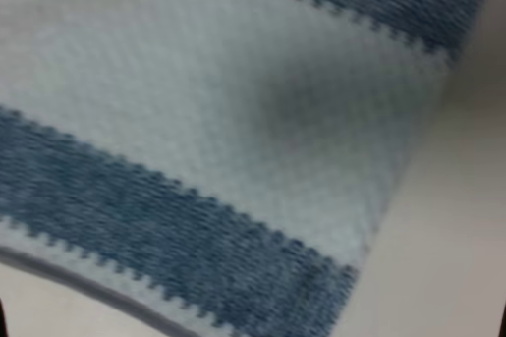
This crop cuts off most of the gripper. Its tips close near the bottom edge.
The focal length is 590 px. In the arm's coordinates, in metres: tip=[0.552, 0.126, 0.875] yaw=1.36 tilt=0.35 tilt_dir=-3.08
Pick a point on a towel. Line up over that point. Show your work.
Towel: pixel (181, 131)
Where the gripper would land: (264, 239)
Offset right in the image ≈ -0.035 m
Offset up in the image ≈ 0.045 m
Image right, in the arm's axes = (cos(yaw), sin(yaw)) = (cos(1.36), sin(1.36)) = (0.209, 0.978)
Image up, in the arm's axes = (-sin(yaw), cos(yaw)) = (-0.978, 0.209)
Move = offset right × image right + offset up × image up = -0.035 × (0.209, 0.978) + 0.045 × (-0.978, 0.209) = (-0.051, -0.025) m
New position = tip + move = (0.552, 0.126) + (-0.051, -0.025) = (0.501, 0.101) m
Distance to move = √((-0.051)² + (-0.025)²) = 0.057 m
Lined up to begin with (within 0.02 m)? 0.057 ≥ 0.02, so no
